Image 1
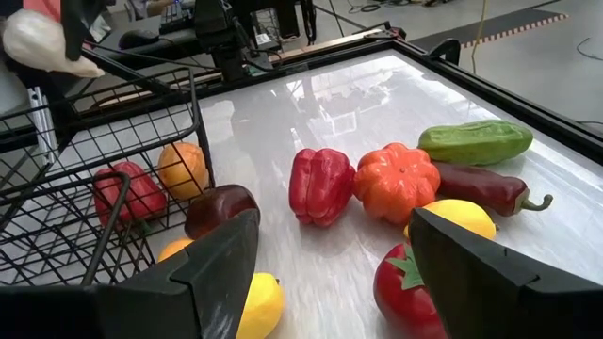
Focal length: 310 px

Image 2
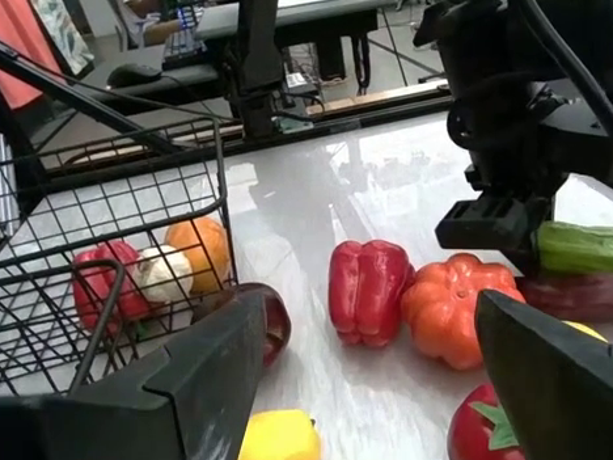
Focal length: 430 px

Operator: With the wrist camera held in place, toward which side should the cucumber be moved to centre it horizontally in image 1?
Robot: Left
